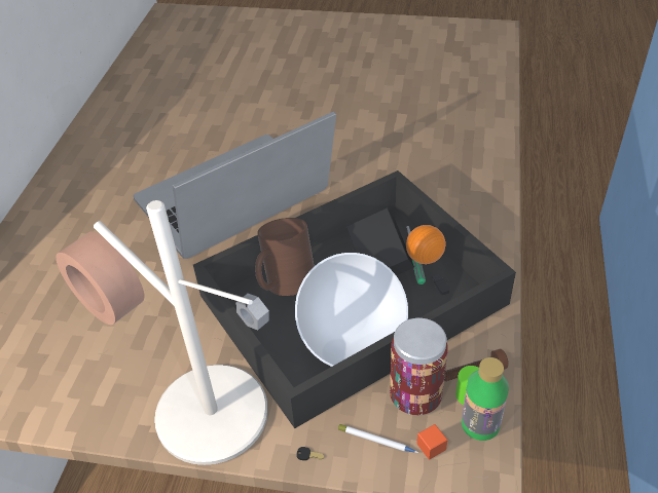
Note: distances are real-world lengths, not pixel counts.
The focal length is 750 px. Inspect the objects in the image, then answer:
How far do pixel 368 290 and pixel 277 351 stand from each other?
16.9 cm

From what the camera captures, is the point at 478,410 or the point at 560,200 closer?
the point at 478,410

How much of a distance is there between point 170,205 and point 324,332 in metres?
0.425

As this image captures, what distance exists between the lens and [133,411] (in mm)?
1076

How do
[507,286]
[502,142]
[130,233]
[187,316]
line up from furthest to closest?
[502,142] > [130,233] > [507,286] > [187,316]

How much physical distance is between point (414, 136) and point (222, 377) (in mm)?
674

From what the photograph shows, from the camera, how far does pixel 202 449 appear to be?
1.013 m

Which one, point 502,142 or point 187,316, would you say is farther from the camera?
point 502,142

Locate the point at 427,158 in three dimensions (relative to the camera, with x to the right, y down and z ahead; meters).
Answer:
(0.191, -0.171, 1.458)

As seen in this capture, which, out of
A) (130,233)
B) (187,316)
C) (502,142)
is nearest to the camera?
(187,316)

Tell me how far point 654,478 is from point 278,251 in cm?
90.6

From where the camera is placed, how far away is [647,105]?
1.793 meters

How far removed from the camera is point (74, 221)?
1.370 meters

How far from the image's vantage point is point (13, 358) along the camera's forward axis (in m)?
1.151

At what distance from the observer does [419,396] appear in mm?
1014

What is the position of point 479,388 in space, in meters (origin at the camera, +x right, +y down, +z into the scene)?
(0.193, 0.182, 0.956)

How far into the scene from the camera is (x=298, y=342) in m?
1.149

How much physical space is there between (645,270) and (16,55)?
1.375 metres

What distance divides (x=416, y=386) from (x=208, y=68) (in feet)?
3.349

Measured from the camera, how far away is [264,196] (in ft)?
4.247

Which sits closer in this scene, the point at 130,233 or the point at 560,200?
the point at 130,233

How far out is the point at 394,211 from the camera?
135.1 centimetres

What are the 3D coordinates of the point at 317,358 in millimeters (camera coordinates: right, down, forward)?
(-18, 169, 1125)
